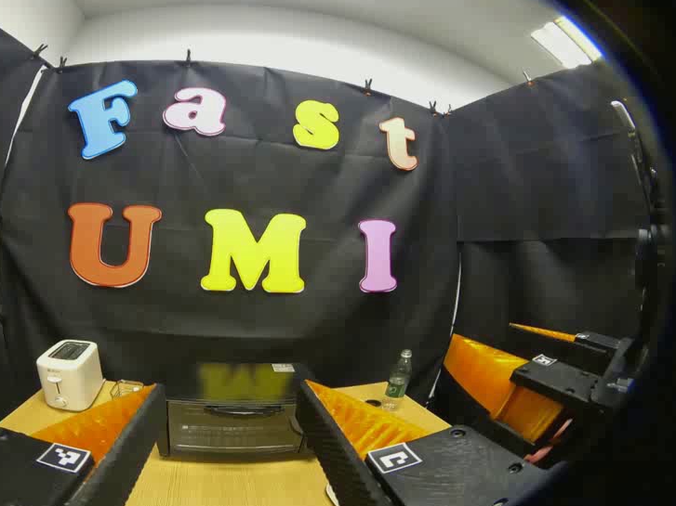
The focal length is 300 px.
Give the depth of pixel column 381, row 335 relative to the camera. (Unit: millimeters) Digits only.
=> 1031
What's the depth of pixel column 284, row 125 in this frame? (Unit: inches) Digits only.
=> 37.7
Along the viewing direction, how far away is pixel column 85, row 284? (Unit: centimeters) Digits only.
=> 62.7
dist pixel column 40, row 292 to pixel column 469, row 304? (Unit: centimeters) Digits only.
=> 145.1
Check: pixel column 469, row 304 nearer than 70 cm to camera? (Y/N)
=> N.
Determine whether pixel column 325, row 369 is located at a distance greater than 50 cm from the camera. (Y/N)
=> Y.
